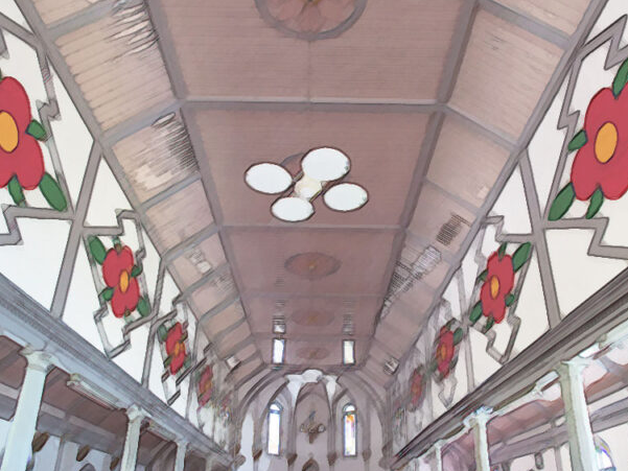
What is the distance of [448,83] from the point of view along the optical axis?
7.27 metres

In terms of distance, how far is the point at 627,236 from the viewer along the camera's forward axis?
4820 mm

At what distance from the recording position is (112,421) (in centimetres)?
1316

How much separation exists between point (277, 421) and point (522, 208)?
663 inches

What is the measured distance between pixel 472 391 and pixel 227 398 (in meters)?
11.2

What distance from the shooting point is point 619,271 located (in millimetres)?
4887

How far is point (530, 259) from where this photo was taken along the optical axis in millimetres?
6829

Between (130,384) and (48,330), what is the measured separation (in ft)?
8.88

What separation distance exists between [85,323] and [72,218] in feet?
4.49

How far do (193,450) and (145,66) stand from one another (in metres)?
11.2

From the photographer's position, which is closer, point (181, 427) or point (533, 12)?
point (533, 12)

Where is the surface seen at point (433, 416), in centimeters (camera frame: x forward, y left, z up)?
(1181, -274, -418)

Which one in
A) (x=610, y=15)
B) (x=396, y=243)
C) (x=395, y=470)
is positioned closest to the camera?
(x=610, y=15)

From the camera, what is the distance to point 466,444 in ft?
52.2

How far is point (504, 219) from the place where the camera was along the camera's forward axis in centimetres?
782

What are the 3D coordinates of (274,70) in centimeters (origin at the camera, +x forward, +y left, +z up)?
(733, 53, 220)

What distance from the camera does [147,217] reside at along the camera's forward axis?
9.02 meters

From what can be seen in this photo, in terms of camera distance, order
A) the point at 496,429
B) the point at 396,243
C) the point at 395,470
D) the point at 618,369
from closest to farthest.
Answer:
the point at 618,369 < the point at 396,243 < the point at 496,429 < the point at 395,470

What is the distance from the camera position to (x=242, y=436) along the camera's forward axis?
20.1 m

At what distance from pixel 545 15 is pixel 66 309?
252 inches

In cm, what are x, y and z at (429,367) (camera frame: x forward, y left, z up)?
(1217, -273, -312)

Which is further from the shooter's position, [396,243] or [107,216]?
[396,243]

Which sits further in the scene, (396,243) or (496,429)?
(496,429)
